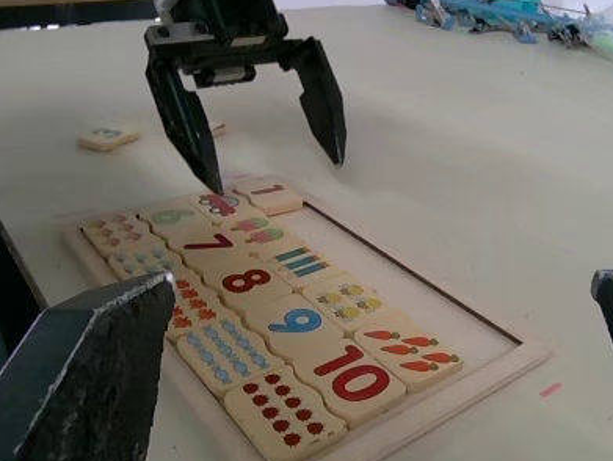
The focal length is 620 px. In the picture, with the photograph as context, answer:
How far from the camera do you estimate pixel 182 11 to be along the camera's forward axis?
33.9 centimetres

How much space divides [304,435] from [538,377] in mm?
96

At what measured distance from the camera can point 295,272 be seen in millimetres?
280

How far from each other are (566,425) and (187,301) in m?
0.15

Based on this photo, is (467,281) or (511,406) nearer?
(511,406)

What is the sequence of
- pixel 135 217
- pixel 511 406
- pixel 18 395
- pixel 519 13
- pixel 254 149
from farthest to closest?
pixel 519 13 → pixel 254 149 → pixel 135 217 → pixel 511 406 → pixel 18 395

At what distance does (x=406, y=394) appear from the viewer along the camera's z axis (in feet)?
0.71

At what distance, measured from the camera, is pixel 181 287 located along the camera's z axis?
10.49 inches

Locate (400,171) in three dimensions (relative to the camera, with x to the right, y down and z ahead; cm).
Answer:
(6.1, -3.8, 39.7)

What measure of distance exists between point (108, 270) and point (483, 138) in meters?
0.29

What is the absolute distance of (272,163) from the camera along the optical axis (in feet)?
1.32

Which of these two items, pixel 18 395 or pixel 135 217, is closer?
pixel 18 395

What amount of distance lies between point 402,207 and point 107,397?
0.29m

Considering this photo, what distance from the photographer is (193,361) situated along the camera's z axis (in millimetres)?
226

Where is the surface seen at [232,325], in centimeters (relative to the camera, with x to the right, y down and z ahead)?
(-2.9, 3.8, 24.4)

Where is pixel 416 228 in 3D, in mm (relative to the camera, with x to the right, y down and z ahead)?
(59, -1, 333)

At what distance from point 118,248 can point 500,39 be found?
0.64 metres

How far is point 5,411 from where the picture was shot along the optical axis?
0.201ft

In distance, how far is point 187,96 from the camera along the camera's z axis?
341mm

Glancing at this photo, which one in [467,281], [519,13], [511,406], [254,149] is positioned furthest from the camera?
[519,13]

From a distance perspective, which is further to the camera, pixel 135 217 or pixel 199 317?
pixel 135 217

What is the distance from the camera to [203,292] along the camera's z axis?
0.26m
